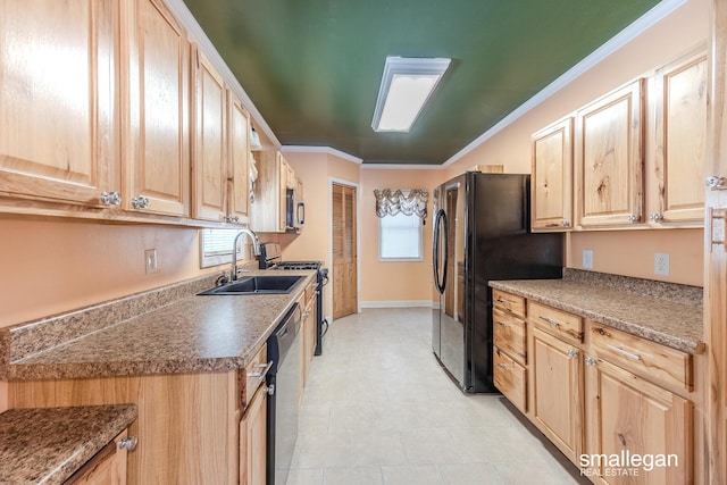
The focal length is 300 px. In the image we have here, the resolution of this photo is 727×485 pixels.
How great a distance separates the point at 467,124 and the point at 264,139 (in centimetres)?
245

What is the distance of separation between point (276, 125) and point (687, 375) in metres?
3.79

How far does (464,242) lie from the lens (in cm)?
244

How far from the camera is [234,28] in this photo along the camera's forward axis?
1892 mm

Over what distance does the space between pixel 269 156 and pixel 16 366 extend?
2.39m

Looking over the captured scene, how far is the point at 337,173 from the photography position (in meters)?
4.68

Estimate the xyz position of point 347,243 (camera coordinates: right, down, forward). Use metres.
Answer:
(-0.28, 0.02, 4.96)

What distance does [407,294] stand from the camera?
5.46 meters

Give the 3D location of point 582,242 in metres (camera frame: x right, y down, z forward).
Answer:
(1.68, 0.00, 2.27)

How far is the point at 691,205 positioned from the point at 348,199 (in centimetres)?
413

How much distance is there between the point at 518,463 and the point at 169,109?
2.51m

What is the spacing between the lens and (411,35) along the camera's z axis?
1958 mm

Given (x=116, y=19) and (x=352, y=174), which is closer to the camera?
(x=116, y=19)

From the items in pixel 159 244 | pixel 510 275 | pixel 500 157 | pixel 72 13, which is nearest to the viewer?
pixel 72 13

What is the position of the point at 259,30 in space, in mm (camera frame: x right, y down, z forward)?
(-671, -1372, 1911)

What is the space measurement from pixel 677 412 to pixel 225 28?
296cm

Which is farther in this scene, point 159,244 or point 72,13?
point 159,244

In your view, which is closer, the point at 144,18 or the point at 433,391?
the point at 144,18

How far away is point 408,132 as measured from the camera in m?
3.71

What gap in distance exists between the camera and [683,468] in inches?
42.1

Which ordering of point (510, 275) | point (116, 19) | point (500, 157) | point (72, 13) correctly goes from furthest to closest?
point (500, 157) > point (510, 275) > point (116, 19) > point (72, 13)

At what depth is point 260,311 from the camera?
4.64ft

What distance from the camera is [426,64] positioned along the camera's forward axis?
7.40 ft
